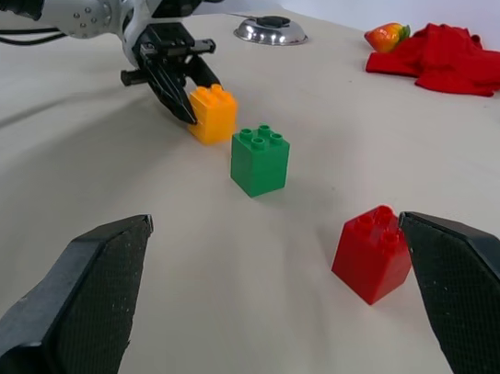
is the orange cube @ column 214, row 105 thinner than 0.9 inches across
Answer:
No.
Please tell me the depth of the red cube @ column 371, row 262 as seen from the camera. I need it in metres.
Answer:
About 0.189 metres.
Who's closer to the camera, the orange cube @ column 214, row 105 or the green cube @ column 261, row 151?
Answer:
The green cube.
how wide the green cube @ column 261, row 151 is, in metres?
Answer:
About 0.043 metres.
